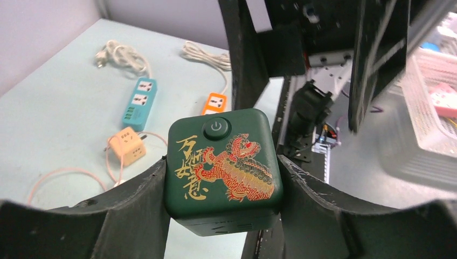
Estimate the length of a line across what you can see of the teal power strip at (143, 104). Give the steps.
Actual size ≈ 5.5 cm
Edges: (130, 100), (151, 107)
Size in the image = √((151 - 130)² + (107 - 100)²) = 22 px
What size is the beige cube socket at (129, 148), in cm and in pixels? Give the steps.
Actual size ≈ 7.1 cm
Edges: (118, 132), (136, 159)
Size in the image = √((136 - 118)² + (159 - 132)²) = 32 px
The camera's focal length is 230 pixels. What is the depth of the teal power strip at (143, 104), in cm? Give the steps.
Depth = focal length × actual size / size in the image = 230 × 5.5 / 22 = 57.5 cm
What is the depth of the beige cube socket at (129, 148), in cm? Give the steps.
Depth = focal length × actual size / size in the image = 230 × 7.1 / 32 = 51.0 cm
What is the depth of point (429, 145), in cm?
59.8
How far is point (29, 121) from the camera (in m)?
0.564
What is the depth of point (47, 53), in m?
0.698
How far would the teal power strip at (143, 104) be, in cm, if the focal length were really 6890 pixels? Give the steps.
Depth = focal length × actual size / size in the image = 6890 × 5.5 / 22 = 1722.5 cm
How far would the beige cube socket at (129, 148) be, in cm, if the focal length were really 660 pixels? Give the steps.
Depth = focal length × actual size / size in the image = 660 × 7.1 / 32 = 146.4 cm
